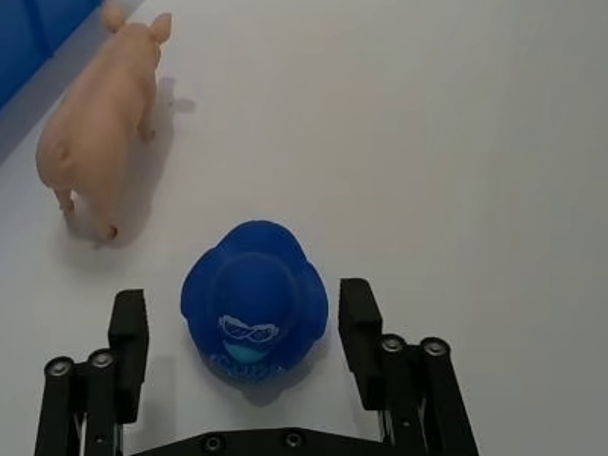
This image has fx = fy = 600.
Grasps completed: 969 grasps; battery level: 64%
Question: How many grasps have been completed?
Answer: 969 grasps have been completed.

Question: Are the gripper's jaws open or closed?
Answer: Open

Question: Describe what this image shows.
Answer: A black two-fingered gripper reaches over a white surface, with a rounded, lobed blue object between its fingers. A pinkish toy pig stands farther away on the left, facing away from the camera. Part of something bright blue shows in the top left corner.

Question: How wide is the object @ (256, 300) where the fingers would close on it? A rough figure will do.
Answer: 0.04 m.

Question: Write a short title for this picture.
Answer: Gripper at work on a tabletop

